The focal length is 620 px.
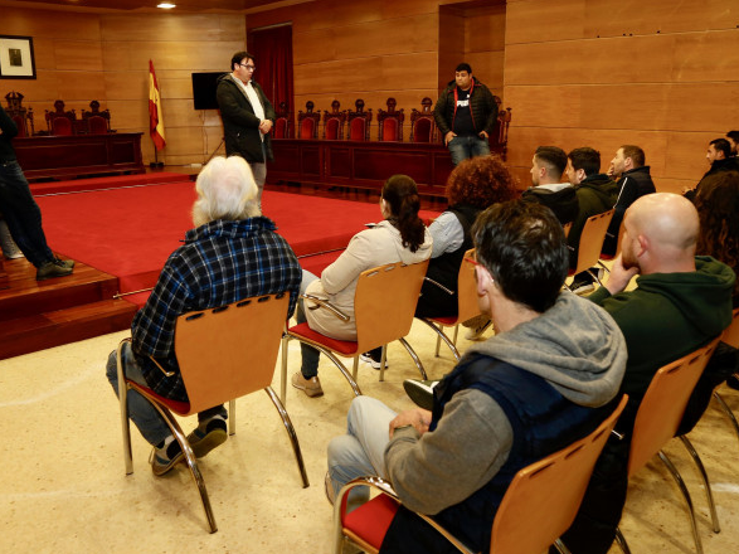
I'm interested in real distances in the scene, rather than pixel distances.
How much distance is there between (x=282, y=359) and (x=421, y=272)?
2.39 feet

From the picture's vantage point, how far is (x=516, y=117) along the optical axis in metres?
8.02

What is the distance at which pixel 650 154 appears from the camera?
6.98 metres

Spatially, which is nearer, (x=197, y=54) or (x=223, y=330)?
(x=223, y=330)

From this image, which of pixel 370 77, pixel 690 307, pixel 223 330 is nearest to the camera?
pixel 690 307

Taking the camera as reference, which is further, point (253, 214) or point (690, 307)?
point (253, 214)

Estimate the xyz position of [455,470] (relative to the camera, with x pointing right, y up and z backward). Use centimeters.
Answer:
(15, -33, -107)

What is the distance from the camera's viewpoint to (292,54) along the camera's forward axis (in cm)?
1084

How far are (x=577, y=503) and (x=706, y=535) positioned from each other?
90 cm

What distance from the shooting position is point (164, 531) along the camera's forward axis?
6.35 feet

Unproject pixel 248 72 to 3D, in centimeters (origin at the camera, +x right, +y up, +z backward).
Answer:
(-97, 165, -499)

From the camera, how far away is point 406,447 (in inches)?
48.6

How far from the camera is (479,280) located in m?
1.25

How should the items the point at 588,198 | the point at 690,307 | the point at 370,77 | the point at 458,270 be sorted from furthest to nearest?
the point at 370,77, the point at 588,198, the point at 458,270, the point at 690,307

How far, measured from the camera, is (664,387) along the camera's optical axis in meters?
1.46

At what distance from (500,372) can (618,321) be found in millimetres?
580

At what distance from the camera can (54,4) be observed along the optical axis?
10137 mm

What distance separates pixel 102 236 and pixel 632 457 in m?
4.78

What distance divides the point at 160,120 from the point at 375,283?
395 inches

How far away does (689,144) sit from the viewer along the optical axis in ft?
21.9

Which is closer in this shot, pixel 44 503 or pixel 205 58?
pixel 44 503

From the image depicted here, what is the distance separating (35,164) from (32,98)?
2.51 m

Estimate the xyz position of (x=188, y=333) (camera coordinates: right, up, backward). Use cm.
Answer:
(-53, -16, -179)
